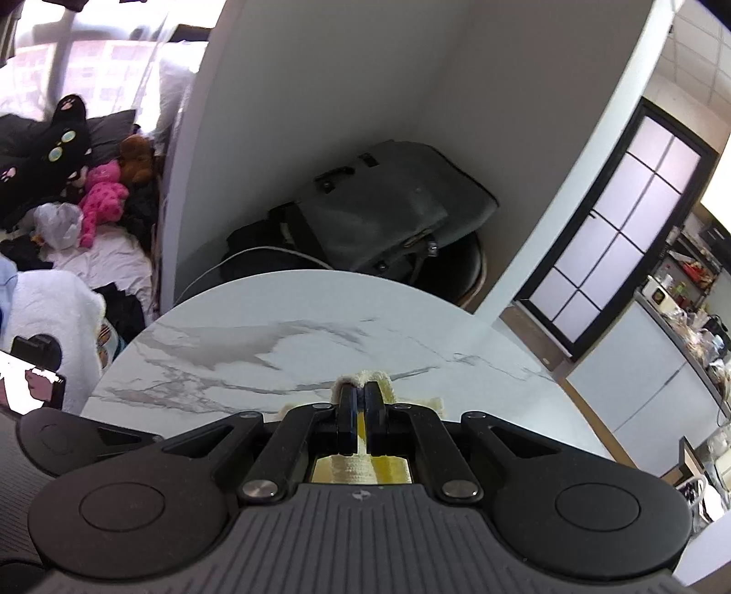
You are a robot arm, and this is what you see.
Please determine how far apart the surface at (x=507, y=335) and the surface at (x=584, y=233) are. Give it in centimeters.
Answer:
roughly 95.8 cm
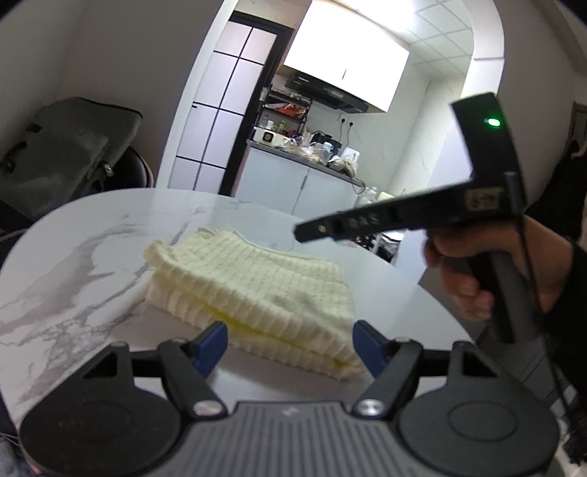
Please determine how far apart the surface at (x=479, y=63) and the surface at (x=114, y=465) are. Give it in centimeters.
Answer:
roughly 170.2 cm
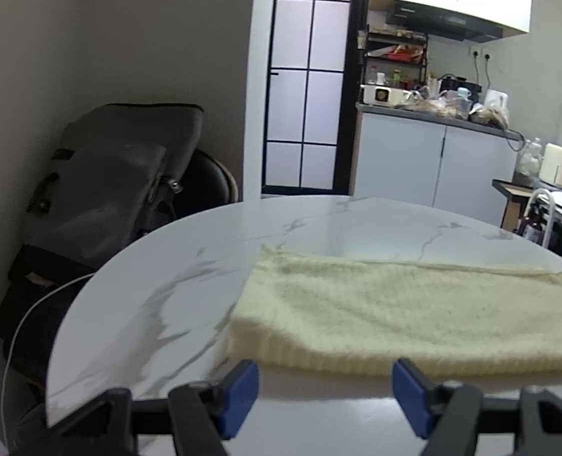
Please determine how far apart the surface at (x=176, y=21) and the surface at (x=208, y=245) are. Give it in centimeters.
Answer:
roughly 69.7 cm
